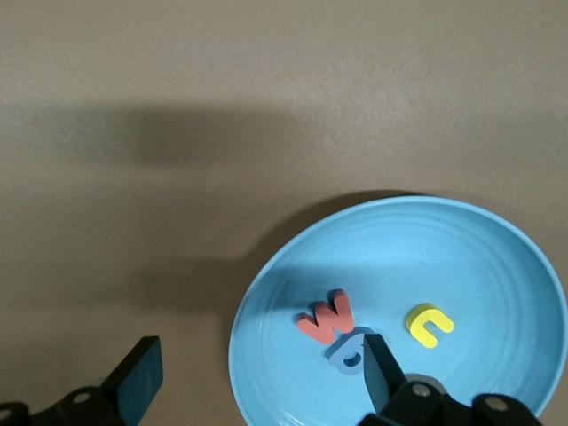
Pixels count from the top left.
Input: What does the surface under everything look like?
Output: It is a plain, smooth tan surface with soft shadows on it.
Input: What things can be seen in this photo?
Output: There is a round blue plate holding a red, a yellow and a light blue letter, with black gripper fingers at the bottom edge.
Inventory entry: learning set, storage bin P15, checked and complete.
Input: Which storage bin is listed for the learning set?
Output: The learning set is listed in storage bin P15.
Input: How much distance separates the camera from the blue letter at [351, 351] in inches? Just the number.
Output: 8.3
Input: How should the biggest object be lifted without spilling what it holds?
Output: Grip the rim and keep it level.
